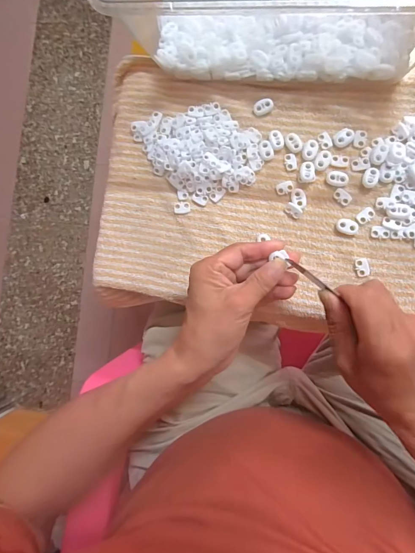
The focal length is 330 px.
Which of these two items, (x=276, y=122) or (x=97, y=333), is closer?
(x=276, y=122)

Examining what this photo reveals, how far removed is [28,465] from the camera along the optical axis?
0.315 metres

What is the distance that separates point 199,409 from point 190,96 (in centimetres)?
36.7

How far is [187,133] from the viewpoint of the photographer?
1.167ft

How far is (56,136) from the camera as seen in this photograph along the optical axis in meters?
0.944

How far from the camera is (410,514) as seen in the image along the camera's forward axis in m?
0.308

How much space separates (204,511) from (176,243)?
0.238 metres

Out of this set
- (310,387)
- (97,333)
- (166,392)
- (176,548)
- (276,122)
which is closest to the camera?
(176,548)

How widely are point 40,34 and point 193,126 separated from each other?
96.3cm

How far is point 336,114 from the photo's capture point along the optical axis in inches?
13.06

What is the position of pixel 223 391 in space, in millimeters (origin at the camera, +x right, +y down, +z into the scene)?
(21, 139, 431)

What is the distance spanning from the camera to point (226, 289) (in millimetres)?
300

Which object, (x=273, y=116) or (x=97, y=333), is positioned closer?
(x=273, y=116)

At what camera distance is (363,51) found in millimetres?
295

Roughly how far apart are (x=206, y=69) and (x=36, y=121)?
846mm

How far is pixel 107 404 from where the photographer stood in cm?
31.6

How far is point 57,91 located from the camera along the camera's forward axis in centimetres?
94.7

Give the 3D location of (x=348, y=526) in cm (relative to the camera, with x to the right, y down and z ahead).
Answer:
(10.9, 18.9, 27.4)

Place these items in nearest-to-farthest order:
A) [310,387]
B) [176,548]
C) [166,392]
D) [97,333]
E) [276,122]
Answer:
[176,548] < [166,392] < [276,122] < [310,387] < [97,333]

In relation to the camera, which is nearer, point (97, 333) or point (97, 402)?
point (97, 402)

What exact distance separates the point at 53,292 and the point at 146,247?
684 millimetres

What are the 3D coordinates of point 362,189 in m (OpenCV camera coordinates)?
(0.163, -0.092, 0.331)

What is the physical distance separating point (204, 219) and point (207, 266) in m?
0.080
